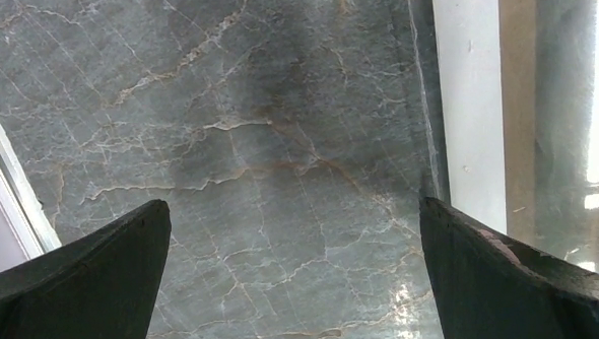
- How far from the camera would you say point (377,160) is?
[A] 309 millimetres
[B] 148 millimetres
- [B]
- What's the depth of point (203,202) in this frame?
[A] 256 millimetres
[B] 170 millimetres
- [B]
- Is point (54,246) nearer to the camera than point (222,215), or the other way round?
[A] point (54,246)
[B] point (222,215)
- [B]
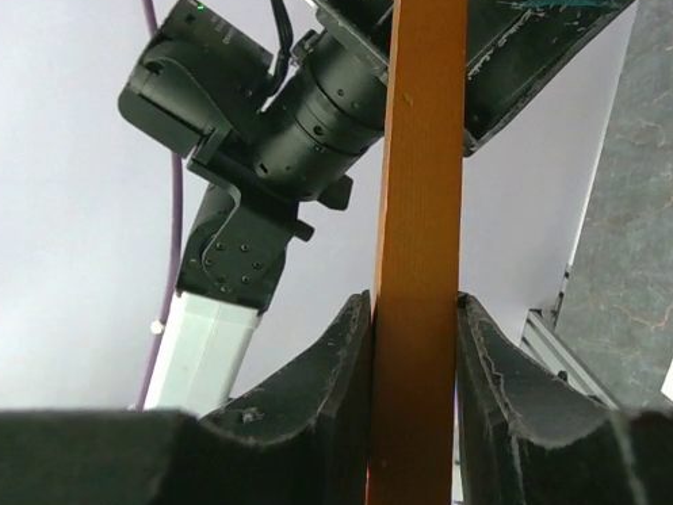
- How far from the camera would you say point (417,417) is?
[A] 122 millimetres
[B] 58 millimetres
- [A]
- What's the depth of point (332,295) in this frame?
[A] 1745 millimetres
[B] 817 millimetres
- [B]
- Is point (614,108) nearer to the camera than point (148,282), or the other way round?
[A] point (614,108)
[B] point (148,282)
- [A]
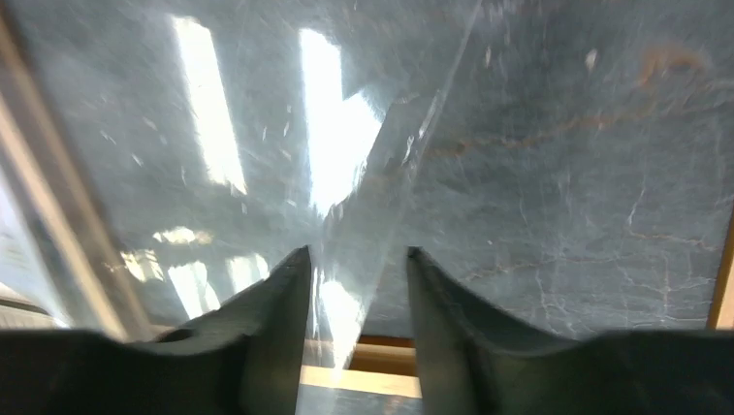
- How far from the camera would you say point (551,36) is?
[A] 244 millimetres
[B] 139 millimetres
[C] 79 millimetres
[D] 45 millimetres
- [B]
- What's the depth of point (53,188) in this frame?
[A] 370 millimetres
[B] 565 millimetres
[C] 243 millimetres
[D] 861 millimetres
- [C]
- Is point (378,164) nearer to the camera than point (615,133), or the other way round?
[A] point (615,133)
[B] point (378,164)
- [A]
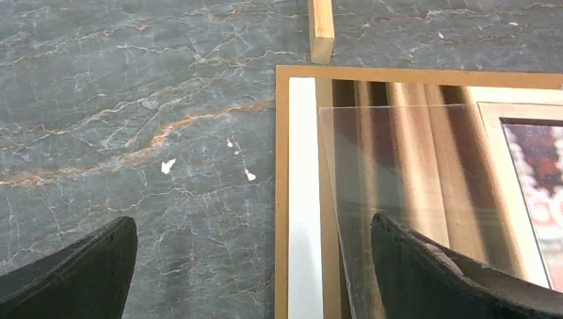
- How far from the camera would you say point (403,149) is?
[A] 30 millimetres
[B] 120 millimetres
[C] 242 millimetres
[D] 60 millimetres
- [C]
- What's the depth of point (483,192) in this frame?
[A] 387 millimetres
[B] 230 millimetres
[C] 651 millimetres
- [B]
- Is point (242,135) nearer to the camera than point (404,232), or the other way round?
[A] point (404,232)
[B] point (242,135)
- [A]
